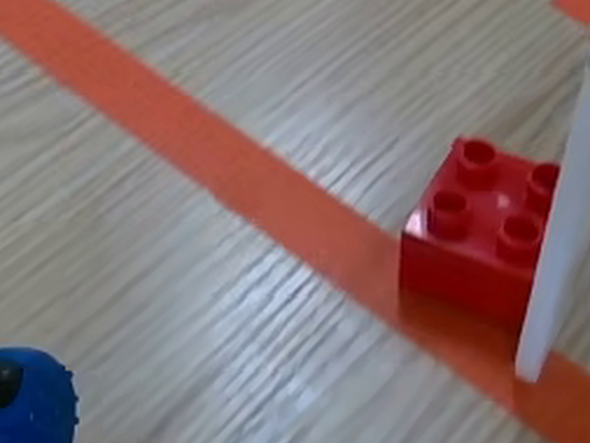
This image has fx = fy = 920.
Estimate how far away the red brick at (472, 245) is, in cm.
20.6
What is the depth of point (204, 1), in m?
0.256
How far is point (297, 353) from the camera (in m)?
0.199
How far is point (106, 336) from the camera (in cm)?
19.8
